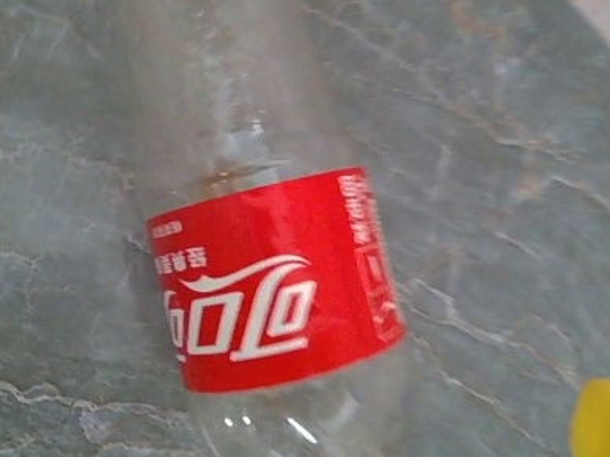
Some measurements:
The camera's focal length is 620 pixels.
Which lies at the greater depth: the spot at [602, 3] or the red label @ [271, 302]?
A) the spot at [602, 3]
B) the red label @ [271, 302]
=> A
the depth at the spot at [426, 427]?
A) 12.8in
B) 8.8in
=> B
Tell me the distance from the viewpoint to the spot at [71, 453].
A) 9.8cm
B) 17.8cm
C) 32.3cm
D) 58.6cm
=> B
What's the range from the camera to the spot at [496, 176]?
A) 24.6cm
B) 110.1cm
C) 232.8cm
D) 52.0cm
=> A
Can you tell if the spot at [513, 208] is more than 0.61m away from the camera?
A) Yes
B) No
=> B
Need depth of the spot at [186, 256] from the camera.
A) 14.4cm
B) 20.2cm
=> A
